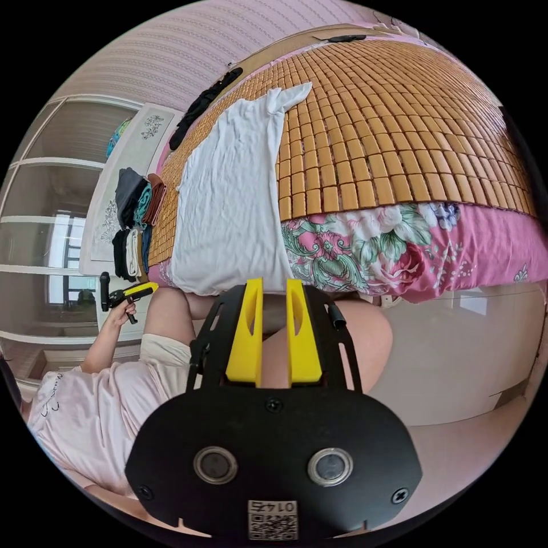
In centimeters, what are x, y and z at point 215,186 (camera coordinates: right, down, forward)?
(-13.5, -21.6, 32.7)

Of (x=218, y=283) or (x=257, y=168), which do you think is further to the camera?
(x=218, y=283)

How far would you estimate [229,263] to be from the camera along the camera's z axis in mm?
280

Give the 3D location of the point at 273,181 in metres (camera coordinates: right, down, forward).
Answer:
(0.001, -0.146, 0.215)

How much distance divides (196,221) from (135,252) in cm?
62.2

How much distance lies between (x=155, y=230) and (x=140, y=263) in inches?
8.12

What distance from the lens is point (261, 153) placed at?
0.766 feet

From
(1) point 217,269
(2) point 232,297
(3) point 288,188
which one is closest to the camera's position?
(2) point 232,297

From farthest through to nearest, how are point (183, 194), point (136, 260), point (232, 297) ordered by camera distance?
point (136, 260) → point (183, 194) → point (232, 297)

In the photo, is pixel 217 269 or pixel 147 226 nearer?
pixel 217 269

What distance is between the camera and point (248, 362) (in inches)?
2.48

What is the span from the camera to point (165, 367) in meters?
0.30

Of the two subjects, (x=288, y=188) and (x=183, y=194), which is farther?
(x=183, y=194)

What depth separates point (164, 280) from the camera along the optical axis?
553 mm

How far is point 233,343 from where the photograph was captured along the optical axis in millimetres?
70

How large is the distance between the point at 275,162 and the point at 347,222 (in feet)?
0.51

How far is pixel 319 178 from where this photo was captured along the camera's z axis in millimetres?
181

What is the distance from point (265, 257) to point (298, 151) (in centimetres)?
17.6

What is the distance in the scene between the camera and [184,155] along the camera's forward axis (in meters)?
0.55

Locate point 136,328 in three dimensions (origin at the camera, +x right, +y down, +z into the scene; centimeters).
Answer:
(-108.9, 39.7, 96.8)

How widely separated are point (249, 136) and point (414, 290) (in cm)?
41.8

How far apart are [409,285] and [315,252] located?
0.12 metres

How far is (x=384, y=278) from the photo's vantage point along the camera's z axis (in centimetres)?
15.2
